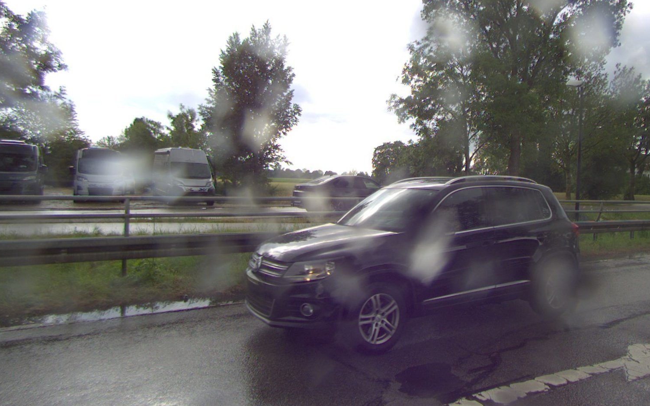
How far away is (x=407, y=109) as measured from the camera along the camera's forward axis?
2934cm

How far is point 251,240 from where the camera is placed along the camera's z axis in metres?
6.99

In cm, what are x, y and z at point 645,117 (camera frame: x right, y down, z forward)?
(3333, -853, 4149)

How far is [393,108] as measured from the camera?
30.8m

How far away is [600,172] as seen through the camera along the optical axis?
136 ft

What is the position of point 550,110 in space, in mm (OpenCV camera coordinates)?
(21849, -8562, 39360)

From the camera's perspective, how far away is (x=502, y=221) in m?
4.52

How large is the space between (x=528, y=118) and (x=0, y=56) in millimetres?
33732

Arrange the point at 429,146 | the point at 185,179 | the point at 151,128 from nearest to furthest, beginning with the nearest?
the point at 185,179
the point at 429,146
the point at 151,128

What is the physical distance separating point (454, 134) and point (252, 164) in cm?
1596

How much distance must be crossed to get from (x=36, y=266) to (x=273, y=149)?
1033 inches

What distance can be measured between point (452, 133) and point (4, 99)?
75.1ft

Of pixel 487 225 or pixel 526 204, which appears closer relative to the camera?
pixel 487 225

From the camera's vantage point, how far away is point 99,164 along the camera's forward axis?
23.0 metres

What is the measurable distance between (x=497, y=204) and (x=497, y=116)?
90.2 ft

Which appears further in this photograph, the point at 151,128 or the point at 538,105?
the point at 538,105

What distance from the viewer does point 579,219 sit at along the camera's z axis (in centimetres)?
540

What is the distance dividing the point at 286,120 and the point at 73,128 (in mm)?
32346

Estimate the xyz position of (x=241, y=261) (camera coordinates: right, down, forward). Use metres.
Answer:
(-1.45, 0.98, 7.68)

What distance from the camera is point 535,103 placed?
35100 mm

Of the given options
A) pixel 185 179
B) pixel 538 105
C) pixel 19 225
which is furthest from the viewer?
pixel 538 105

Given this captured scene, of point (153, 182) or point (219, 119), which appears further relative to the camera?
point (219, 119)

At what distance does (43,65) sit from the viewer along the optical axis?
20281mm
